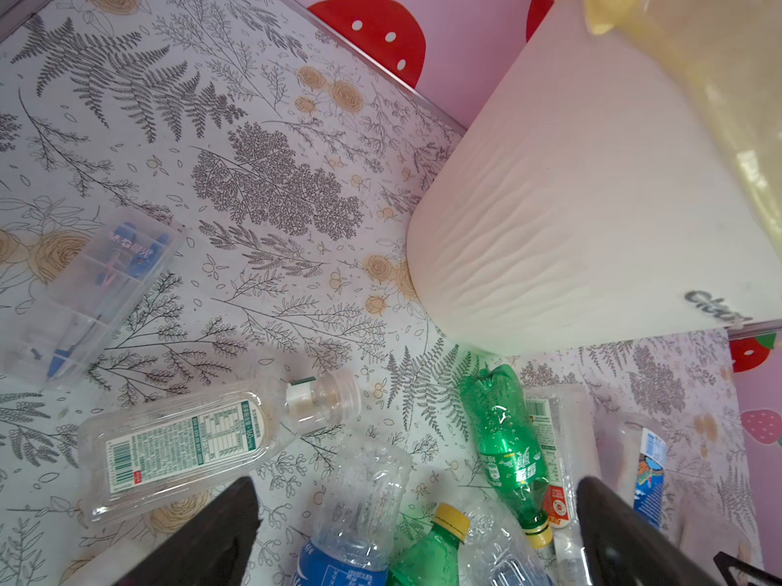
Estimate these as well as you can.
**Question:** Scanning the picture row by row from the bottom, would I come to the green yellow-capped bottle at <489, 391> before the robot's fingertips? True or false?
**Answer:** false

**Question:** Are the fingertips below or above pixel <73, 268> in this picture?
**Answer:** below

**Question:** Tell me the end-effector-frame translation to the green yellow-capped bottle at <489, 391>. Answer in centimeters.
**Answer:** right 7.2 centimetres; down 12.6 centimetres; forward 19.2 centimetres

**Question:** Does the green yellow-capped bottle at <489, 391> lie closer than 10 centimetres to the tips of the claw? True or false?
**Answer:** false

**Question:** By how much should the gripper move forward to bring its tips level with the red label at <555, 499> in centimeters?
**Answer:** 14.8 centimetres

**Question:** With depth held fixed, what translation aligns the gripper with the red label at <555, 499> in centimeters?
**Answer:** right 13.7 centimetres; down 21.6 centimetres

